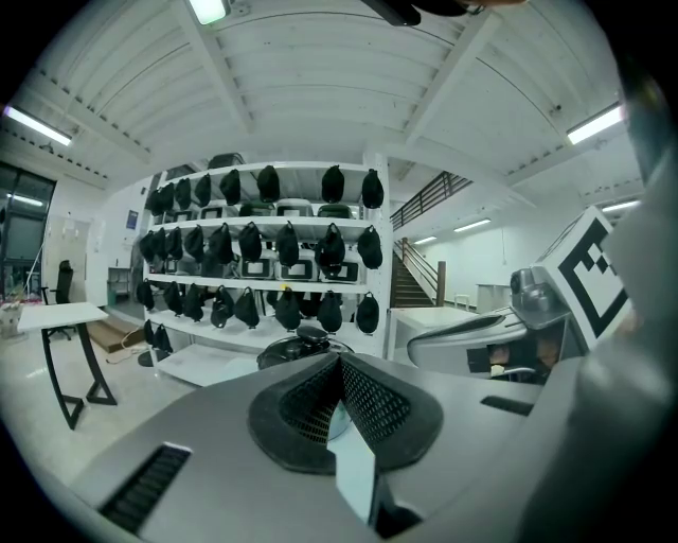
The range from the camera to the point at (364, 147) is 1591 mm.
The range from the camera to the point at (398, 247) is 5315 mm.
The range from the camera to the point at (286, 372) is 83 mm.
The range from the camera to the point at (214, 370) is 1133 mm.
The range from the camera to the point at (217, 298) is 938 mm.
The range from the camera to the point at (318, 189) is 1360 mm.
